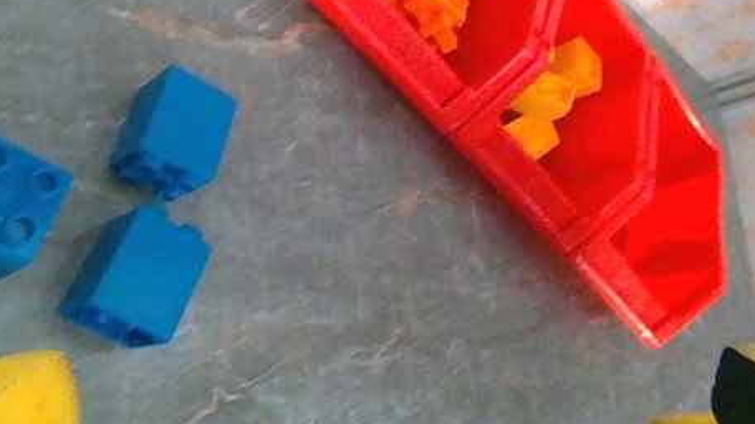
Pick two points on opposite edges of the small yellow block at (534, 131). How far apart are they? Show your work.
True size ≈ 3.1 cm
Edge pixels: (520, 118), (550, 147)
Apparent size = sqrt((550 - 520)^2 + (147 - 118)^2) = 42 px
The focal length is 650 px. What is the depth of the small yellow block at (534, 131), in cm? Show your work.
Distance from the camera = focal length * true size / apparent size = 650 * 3.1 / 42 = 48.0 cm
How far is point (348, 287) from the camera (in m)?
0.325
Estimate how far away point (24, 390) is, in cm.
8.4
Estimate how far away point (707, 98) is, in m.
0.845
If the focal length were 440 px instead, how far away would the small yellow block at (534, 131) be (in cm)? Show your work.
Distance from the camera = focal length * true size / apparent size = 440 * 3.1 / 42 = 32.5 cm
